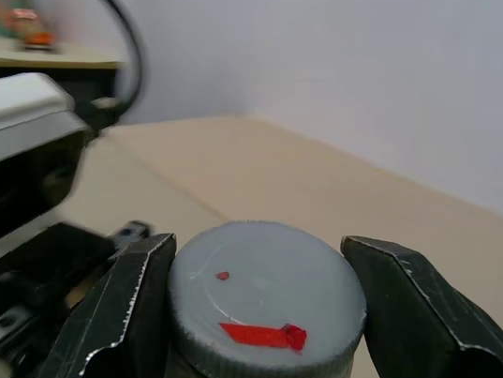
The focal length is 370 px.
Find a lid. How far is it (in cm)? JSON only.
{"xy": [267, 300], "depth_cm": 8.0}
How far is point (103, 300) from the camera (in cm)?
6.5
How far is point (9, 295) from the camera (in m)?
0.129
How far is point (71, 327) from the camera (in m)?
0.062
